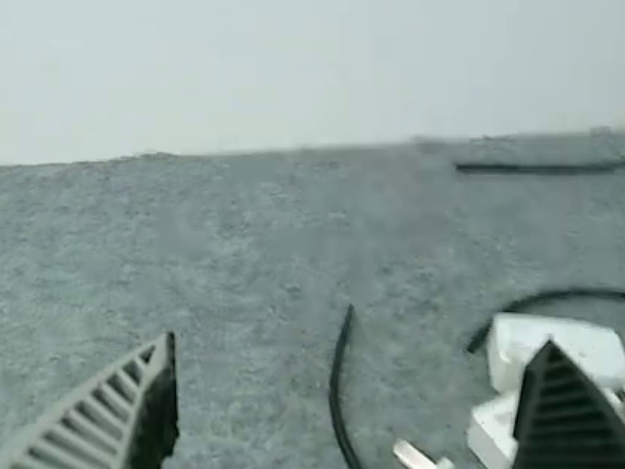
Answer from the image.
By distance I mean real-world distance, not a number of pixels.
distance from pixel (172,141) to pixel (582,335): 29.7 cm.
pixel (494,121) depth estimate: 47.9 cm.
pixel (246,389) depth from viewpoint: 29.5 cm.
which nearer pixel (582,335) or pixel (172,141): Pixel (582,335).
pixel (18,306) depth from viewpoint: 34.9 cm.
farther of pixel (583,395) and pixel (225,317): Pixel (225,317).
